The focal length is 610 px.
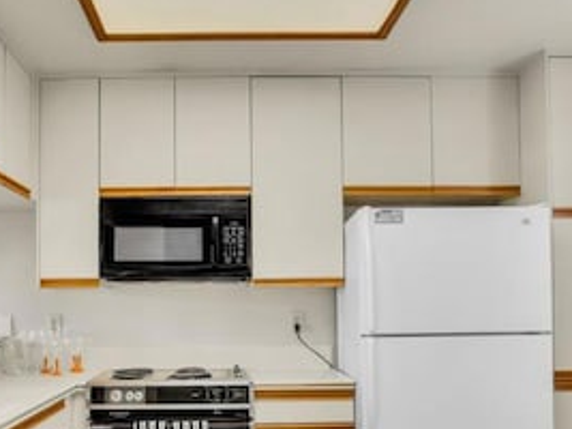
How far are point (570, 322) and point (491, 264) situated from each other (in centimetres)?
60

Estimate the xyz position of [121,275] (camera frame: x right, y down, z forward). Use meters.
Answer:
(-0.86, 0.32, 3.05)

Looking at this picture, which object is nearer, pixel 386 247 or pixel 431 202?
pixel 386 247

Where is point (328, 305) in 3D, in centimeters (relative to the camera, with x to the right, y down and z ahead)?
(23, 53, 349)

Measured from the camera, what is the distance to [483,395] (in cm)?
271

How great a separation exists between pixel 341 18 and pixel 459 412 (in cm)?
173

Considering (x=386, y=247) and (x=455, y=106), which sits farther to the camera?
(x=455, y=106)

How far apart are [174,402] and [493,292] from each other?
1.51 m

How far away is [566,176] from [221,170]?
1657 millimetres

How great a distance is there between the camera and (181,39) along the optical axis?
8.87ft

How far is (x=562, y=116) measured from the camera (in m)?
3.20

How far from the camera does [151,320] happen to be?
11.1 ft

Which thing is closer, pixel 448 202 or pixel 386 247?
pixel 386 247

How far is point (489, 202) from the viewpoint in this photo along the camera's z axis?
3607 millimetres

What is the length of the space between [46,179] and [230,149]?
0.97m

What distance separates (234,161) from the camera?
10.6 feet

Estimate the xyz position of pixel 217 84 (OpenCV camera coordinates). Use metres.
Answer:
(-0.37, -0.65, 3.26)

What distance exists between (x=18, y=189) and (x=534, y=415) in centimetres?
257

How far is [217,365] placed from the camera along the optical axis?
11.0ft

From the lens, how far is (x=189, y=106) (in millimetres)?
3232

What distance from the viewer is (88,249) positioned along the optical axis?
309cm
